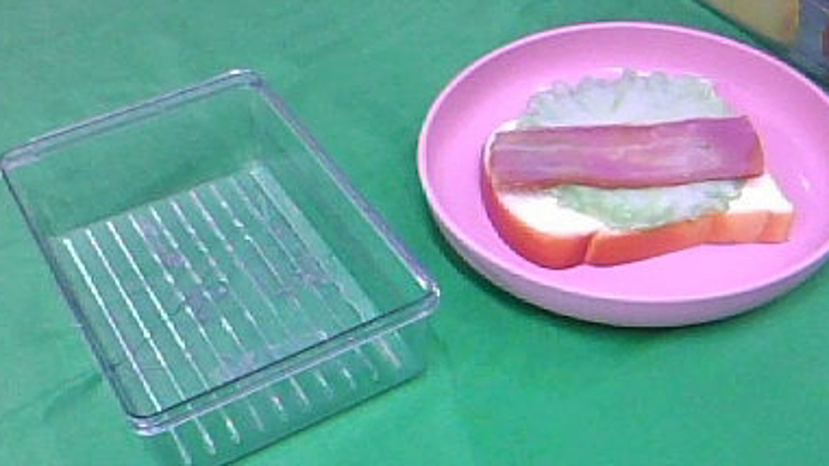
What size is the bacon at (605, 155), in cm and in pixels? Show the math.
Actual size ≈ 12.7 cm
Endpoints: (490, 162), (759, 148)
Size in the image = √((759 − 490)² + (162 − 148)²) = 269 px
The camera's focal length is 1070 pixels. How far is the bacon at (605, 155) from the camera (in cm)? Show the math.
Distance = focal length × actual size ÷ size in the image = 1070 × 12.7 ÷ 269 = 50.5 cm
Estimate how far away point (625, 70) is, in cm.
56.3
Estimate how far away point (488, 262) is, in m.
0.479
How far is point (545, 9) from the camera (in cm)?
65.4
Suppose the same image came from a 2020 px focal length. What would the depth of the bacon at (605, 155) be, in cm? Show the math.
Distance = focal length × actual size ÷ size in the image = 2020 × 12.7 ÷ 269 = 95.4 cm
